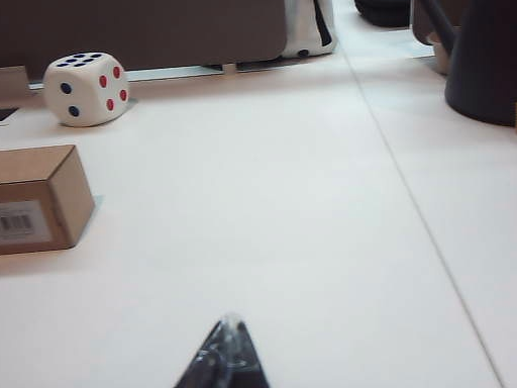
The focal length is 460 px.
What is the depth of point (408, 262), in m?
0.335
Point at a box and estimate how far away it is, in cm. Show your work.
Location: (23, 200)
Edges: (12, 150), (21, 252)
Size in pixels = sqrt((21 - 12)^2 + (252 - 150)^2) = 102 px
Physical size: about 8.8 cm
Depth = focal length * physical size / size in pixels = 460 * 8.8 / 102 = 39.7 cm
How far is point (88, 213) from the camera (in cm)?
42.0
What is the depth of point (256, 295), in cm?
31.8
